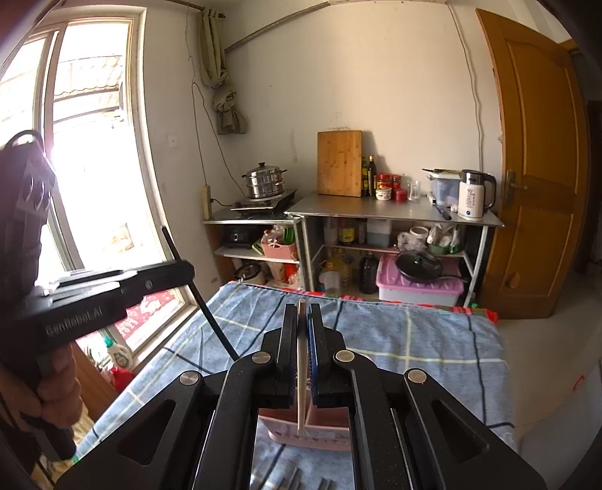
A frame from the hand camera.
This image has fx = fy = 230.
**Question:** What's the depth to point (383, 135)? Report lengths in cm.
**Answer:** 128.6 centimeters.

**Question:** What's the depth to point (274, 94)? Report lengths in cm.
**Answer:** 141.0 centimeters.

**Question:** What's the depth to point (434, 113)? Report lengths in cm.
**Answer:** 107.7 centimeters.

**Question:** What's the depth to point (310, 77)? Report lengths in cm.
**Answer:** 126.6 centimeters.

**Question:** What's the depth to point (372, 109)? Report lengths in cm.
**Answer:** 123.5 centimeters.

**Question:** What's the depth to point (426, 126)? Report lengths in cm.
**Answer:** 113.9 centimeters.

